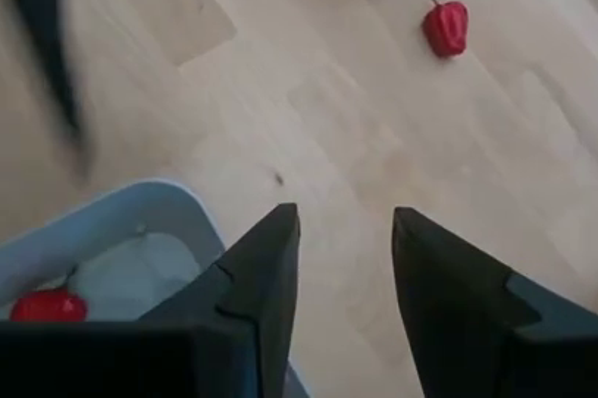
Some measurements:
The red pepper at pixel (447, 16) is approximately 3.0 cm in width.
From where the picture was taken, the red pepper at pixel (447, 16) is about 33.0 cm away.
